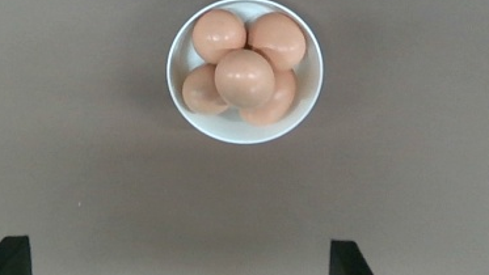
[request] The bowl at (x=224, y=126) stays where it is. Does the brown egg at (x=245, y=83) need to move up or down in the image to get there?
[reply] Down
[request] are your jaws left of the brown egg? Yes or no?
[reply] Yes
[request] As pictured, is the bowl at (x=224, y=126) to the left or the right of the gripper fingers?
[reply] Right
